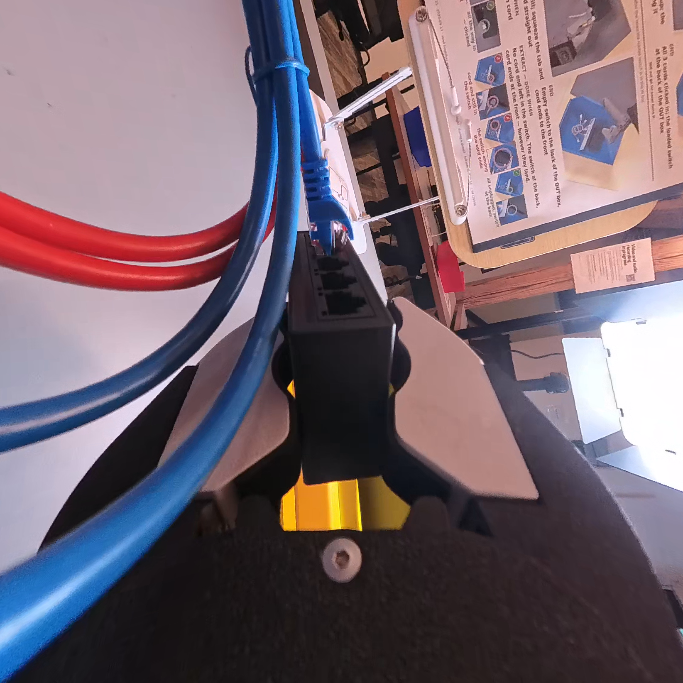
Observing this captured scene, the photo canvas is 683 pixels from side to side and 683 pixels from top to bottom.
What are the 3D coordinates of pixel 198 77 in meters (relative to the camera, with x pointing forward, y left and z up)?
(0.244, 0.108, 0.202)

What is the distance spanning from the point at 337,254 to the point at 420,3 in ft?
1.26

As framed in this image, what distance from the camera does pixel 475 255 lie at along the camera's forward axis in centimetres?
39.6

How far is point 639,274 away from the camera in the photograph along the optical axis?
220.4 centimetres

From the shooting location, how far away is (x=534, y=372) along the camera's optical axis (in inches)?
150.70

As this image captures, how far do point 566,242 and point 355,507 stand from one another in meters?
0.38

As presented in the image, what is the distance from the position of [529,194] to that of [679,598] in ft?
21.62

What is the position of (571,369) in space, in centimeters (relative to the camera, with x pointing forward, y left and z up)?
(55.9, -38.4, -4.4)

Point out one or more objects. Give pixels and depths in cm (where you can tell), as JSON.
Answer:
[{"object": "black switch", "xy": [340, 341], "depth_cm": 8.0}, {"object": "wooden board", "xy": [482, 255], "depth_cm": 39.5}, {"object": "bright white panel", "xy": [655, 401], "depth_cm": 50.8}, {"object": "red cord", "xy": [72, 237]}]

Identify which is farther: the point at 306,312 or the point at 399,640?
the point at 306,312

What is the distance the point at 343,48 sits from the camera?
3.49 meters

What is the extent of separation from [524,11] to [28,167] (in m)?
0.44

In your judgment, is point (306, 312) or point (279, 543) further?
point (306, 312)

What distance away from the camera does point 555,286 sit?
2356 mm

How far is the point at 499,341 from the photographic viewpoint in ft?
7.94

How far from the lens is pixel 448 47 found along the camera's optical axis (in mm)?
327

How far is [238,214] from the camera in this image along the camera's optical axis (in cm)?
10.7
